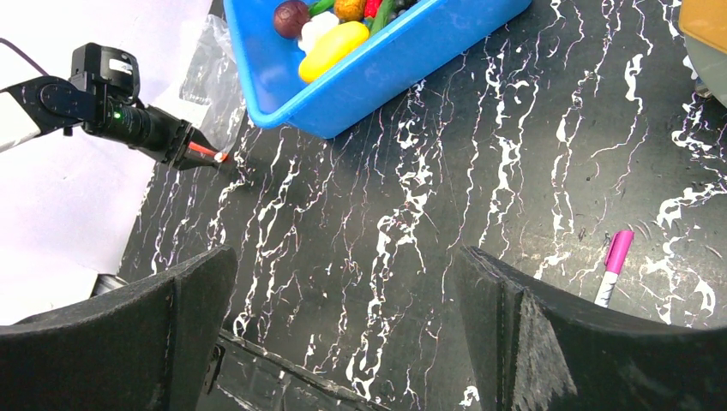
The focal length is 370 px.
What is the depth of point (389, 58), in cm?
42.7
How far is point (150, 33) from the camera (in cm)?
76.6
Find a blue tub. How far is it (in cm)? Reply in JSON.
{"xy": [442, 26], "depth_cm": 41.4}
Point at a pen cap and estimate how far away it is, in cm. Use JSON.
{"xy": [621, 240], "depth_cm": 33.7}
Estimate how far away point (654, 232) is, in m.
0.335
